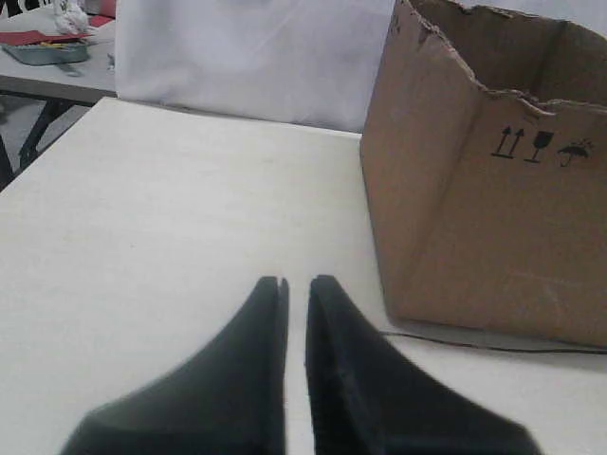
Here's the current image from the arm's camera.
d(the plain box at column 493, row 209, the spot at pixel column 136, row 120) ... 49.2 cm
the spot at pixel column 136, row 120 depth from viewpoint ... 63.0 cm
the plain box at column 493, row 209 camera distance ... 29.6 cm
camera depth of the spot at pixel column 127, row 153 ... 55.6 cm
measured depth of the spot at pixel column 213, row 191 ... 50.5 cm
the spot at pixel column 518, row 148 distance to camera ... 26.9 cm
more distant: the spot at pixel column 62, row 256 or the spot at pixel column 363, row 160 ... the spot at pixel column 363, row 160
